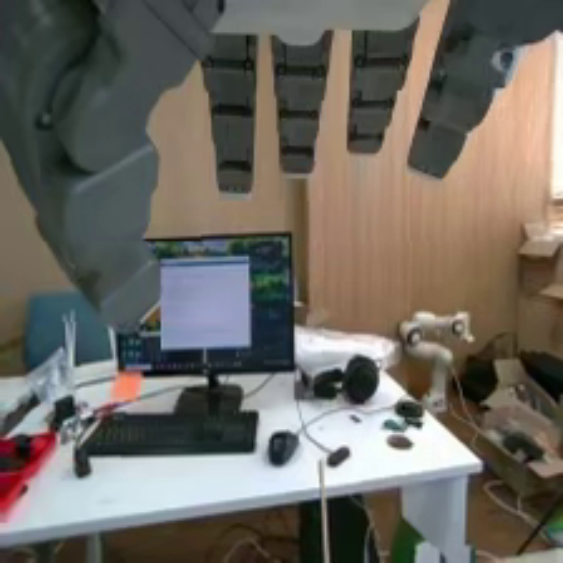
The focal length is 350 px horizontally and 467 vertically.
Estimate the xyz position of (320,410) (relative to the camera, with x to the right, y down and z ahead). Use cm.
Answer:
(10.5, 29.4, 102.9)

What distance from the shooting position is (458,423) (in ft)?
8.80

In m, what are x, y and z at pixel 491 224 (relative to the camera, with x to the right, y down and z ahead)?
(1.847, -0.375, 3.064)

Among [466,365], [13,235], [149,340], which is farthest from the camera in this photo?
[466,365]

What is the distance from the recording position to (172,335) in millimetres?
1061

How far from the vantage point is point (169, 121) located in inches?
105.82

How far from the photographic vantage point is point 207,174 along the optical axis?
2754 millimetres

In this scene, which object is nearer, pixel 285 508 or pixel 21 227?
pixel 285 508

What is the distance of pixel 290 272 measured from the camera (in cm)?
106.9

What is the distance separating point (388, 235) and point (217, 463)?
2283 mm

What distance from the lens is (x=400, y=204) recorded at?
2800mm

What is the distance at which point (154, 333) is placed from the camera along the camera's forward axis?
1061 mm

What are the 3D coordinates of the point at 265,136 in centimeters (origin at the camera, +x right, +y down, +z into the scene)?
(-16.2, -87.8, 279.6)

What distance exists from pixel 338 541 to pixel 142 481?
0.62 meters

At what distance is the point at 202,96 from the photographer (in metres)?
2.71

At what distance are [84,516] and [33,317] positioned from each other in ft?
7.18

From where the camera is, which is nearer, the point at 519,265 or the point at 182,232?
the point at 182,232

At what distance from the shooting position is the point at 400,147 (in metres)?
2.78

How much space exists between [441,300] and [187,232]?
2.19 m

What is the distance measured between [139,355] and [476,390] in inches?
113.77

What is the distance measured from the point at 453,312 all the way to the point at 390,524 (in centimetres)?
172.2

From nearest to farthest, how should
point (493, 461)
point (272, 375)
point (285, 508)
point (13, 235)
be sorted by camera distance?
1. point (272, 375)
2. point (285, 508)
3. point (493, 461)
4. point (13, 235)

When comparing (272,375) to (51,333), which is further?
(51,333)
